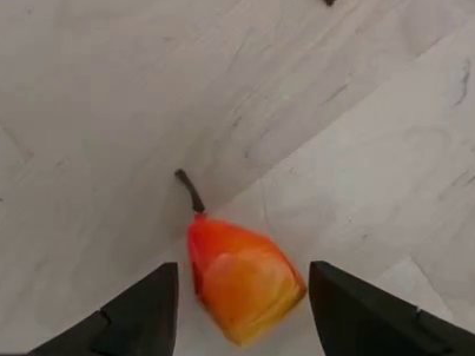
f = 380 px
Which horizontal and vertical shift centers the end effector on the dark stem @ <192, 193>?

0.015 m to the left / 0.019 m up

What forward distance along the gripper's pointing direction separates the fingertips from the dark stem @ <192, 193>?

0.017 m

